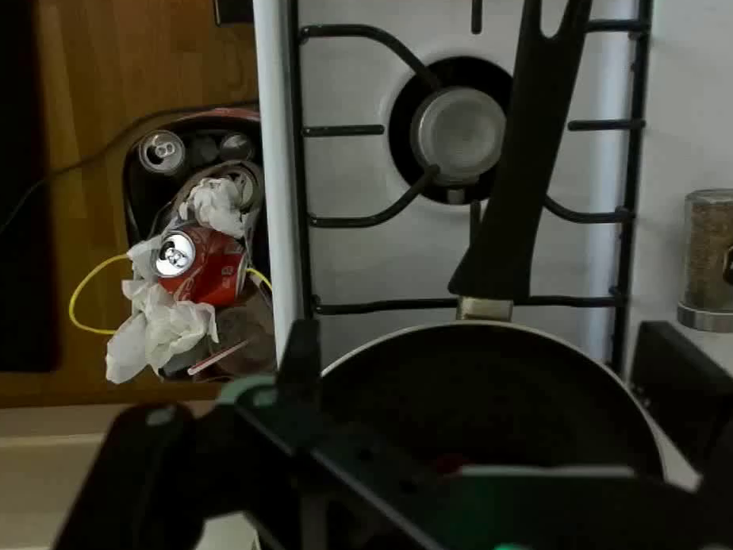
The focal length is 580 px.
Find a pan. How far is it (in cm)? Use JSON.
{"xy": [488, 386], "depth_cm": 38.6}
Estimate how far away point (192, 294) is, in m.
0.67
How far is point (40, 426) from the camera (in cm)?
140.9
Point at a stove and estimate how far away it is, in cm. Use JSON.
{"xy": [721, 108], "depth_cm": 38.4}
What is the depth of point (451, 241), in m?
0.41
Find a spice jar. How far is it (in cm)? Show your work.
Position in the image: (723, 255)
Endpoints: (715, 333), (724, 188)
Size in the image = sqrt((724 - 715)^2 + (333 - 188)^2) = 145 px
Actual size: about 9.4 cm
Distance = focal length * actual size / size in the image = 580 * 9.4 / 145 = 37.6 cm
